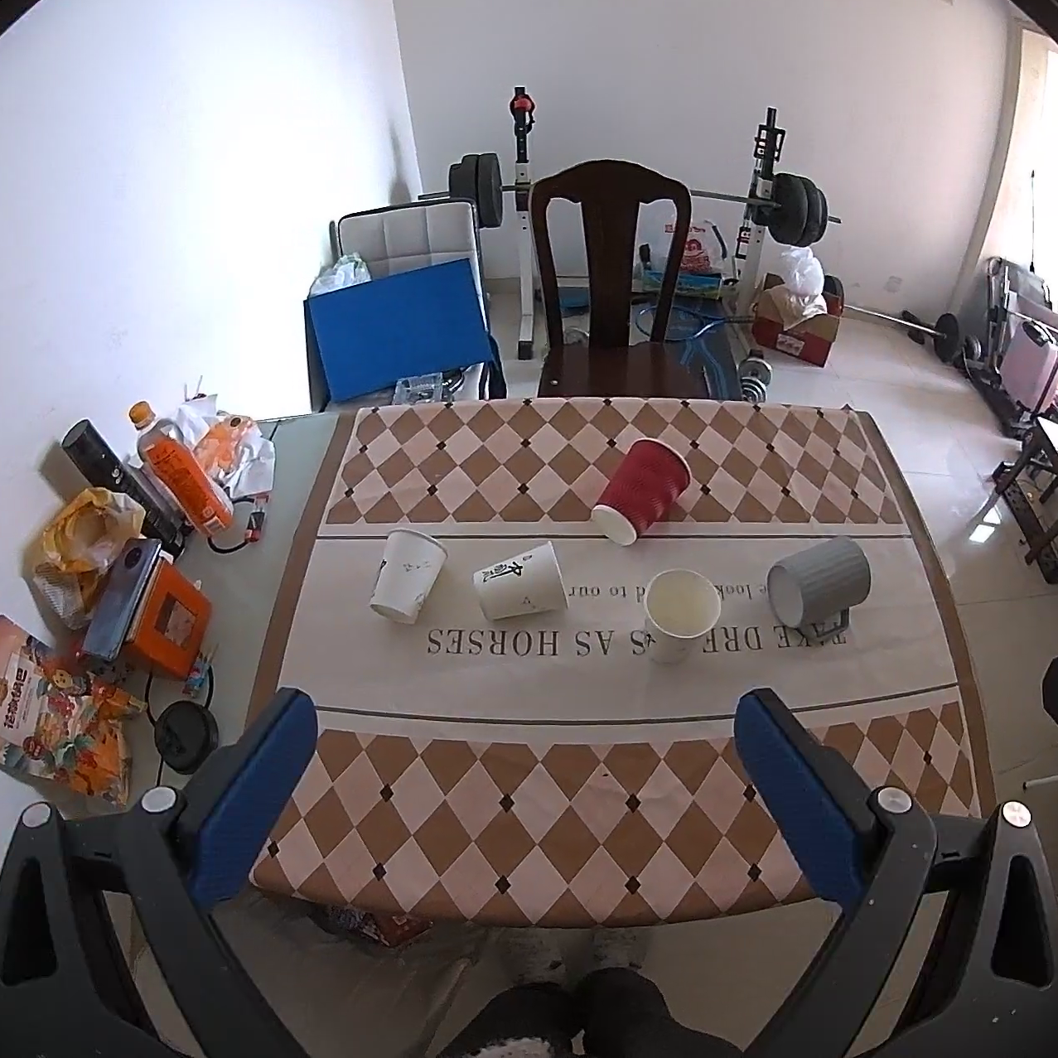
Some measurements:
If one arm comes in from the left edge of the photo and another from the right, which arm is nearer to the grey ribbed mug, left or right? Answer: right
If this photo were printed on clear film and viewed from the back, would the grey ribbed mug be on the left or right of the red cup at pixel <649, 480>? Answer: left
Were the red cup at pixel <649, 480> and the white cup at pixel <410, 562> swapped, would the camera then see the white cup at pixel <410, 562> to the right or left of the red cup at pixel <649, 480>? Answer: right
